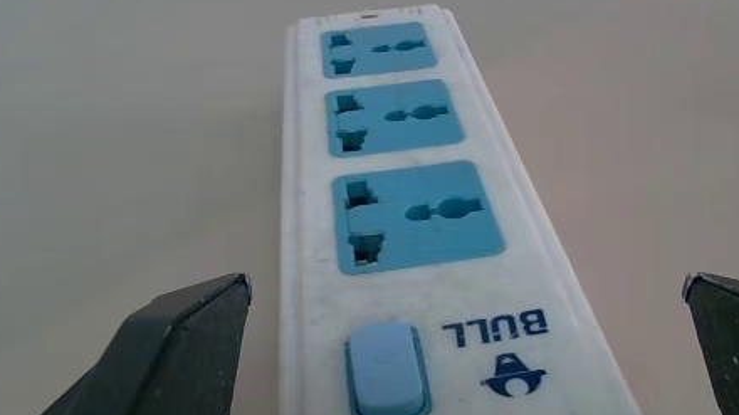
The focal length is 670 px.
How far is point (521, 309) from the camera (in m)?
0.111
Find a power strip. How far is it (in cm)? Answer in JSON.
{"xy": [459, 409], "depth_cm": 9.7}
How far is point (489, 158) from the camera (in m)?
0.145
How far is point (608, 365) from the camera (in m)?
0.102
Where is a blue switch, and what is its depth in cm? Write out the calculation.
Pixel: (383, 355)
Edges: (348, 379), (423, 368)
Apparent size = √((423 − 348)² + (379 − 368)²) = 76 px
True size ≈ 1.1 cm
Distance from the camera = focal length × true size ÷ apparent size = 670 × 1.1 ÷ 76 = 9.7 cm
